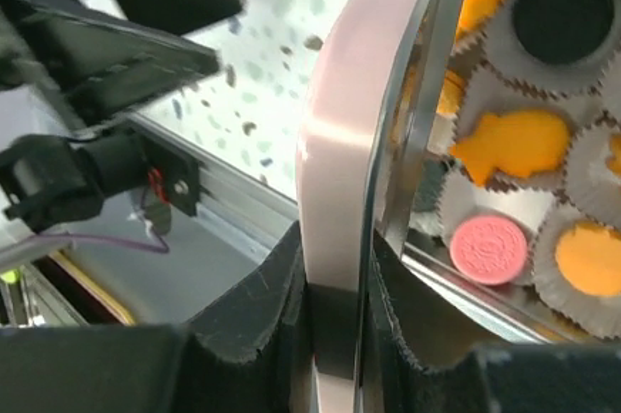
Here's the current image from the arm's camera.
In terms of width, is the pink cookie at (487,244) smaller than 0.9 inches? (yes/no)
No.
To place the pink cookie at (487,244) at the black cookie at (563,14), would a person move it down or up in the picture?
Up.
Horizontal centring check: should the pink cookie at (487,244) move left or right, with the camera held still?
Left.
